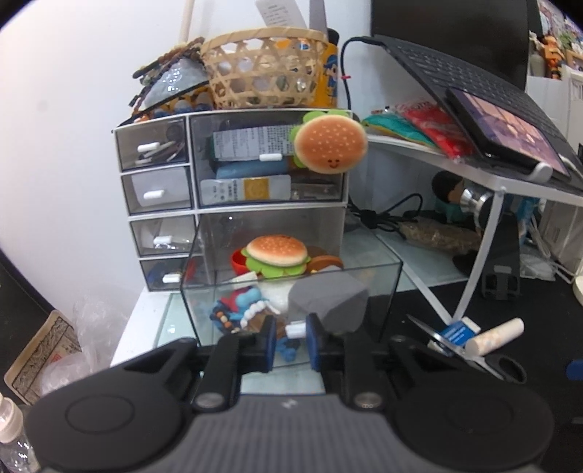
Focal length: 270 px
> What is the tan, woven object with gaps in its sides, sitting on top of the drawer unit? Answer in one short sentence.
It is a woven basket.
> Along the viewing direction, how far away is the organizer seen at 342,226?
about 0.271 m
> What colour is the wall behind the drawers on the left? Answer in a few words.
White.
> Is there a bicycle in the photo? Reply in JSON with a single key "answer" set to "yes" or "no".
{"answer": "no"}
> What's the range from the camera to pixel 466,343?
about 0.192 m
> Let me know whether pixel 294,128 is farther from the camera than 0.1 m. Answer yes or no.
yes
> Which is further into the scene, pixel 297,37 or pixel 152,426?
pixel 297,37
